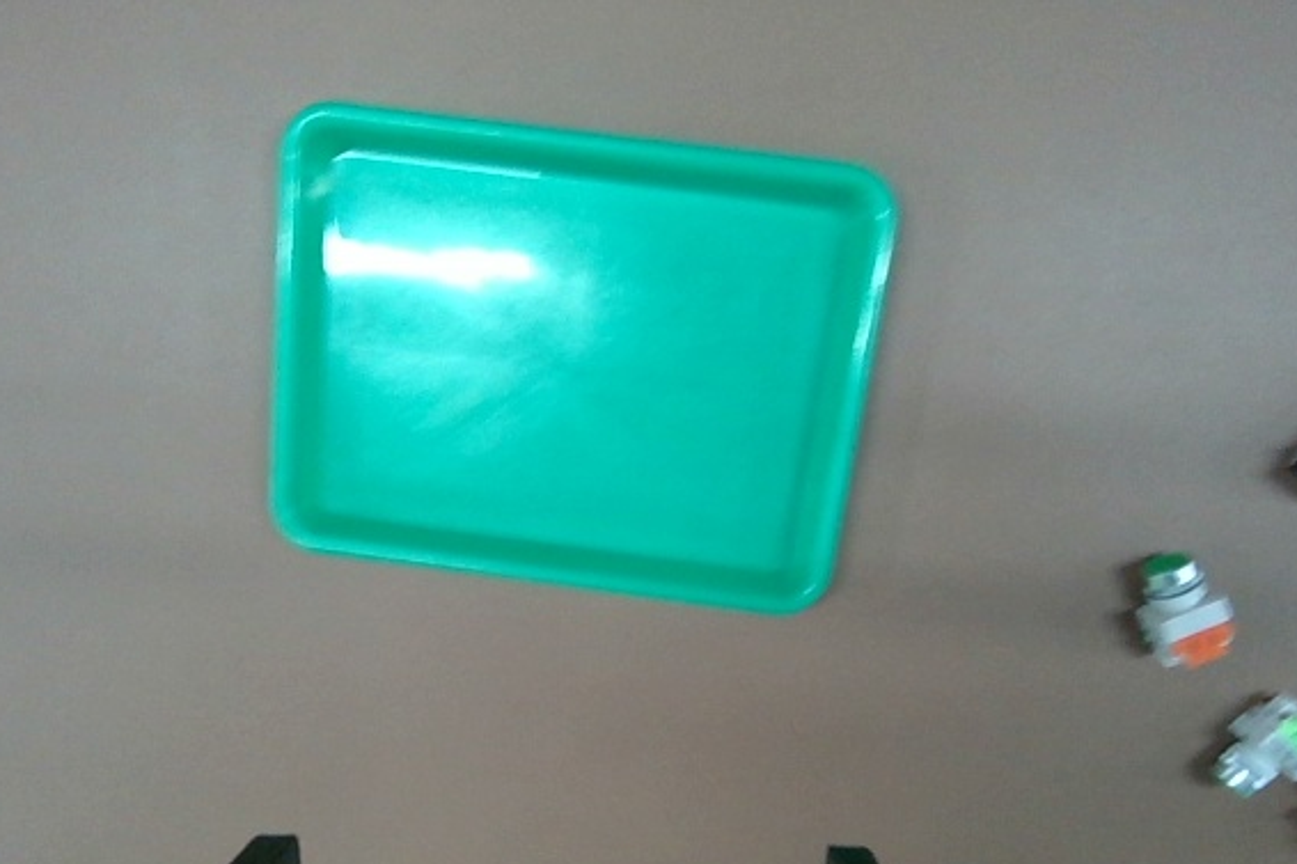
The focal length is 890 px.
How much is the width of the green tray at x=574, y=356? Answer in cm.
around 33.6 cm
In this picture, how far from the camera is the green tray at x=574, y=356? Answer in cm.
around 52.2 cm
